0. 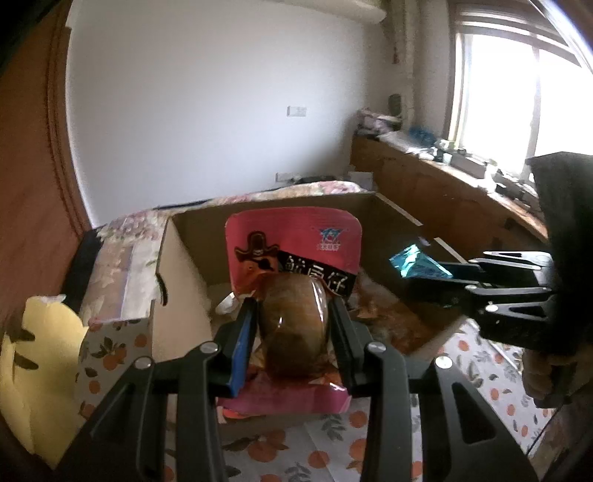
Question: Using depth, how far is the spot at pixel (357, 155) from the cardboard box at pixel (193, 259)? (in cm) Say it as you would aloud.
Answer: Two hundred seven centimetres.

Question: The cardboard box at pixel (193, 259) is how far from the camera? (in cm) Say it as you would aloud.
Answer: Twenty-nine centimetres.

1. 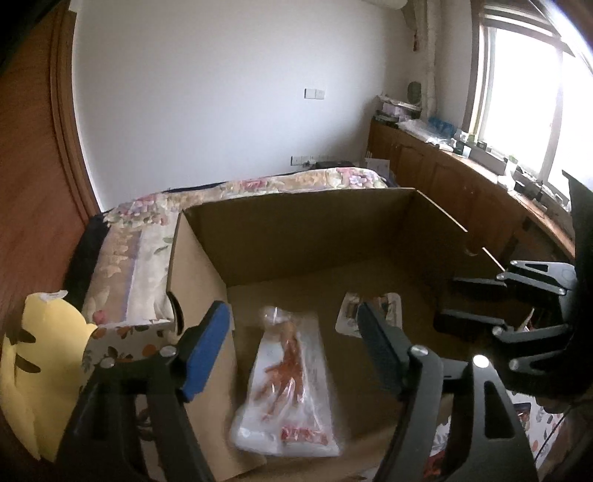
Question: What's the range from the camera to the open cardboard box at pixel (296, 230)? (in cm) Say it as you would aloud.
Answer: Twenty-seven centimetres.

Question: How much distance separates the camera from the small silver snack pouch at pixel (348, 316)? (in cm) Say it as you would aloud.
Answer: Twenty-six centimetres.

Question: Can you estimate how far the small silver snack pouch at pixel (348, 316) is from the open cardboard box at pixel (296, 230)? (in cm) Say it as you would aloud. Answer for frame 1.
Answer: Twelve centimetres.

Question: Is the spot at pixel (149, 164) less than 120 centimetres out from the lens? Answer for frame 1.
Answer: Nope.

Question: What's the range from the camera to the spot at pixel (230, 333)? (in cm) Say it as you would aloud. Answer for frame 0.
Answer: Nine centimetres.

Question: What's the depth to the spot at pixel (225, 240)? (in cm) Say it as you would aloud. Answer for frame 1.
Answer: Twenty-five centimetres.

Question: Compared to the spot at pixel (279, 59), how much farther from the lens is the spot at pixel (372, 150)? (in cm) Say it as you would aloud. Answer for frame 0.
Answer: Forty-five centimetres.

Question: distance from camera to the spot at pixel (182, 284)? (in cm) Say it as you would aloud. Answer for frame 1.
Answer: Sixteen centimetres.

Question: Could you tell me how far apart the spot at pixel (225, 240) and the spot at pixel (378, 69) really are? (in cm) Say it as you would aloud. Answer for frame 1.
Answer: Two hundred eighteen centimetres.

